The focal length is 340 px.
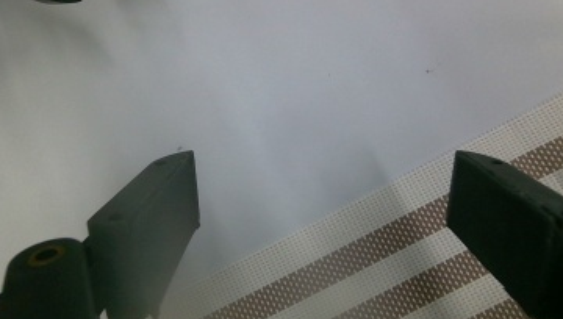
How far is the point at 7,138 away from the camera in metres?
0.17

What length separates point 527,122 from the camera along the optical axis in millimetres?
137

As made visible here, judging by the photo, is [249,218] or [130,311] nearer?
[130,311]

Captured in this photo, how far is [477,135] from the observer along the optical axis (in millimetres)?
140

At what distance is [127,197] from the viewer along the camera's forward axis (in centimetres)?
7.3

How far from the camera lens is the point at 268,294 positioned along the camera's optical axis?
0.14 meters

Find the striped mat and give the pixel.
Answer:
(399,249)

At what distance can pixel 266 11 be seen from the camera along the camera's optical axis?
15.9 centimetres

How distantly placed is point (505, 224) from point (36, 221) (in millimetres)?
184

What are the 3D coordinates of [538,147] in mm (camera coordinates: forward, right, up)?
(136, 106, 5)

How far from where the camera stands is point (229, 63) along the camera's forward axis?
158 millimetres

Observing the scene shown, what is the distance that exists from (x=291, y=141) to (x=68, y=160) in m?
0.10

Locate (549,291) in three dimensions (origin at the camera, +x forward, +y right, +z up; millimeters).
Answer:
(63, 51, -25)

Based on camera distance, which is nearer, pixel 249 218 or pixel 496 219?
pixel 496 219

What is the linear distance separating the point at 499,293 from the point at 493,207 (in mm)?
78

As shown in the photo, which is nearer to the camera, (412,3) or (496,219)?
(496,219)

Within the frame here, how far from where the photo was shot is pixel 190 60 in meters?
0.16

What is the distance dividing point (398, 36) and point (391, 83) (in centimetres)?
2.2
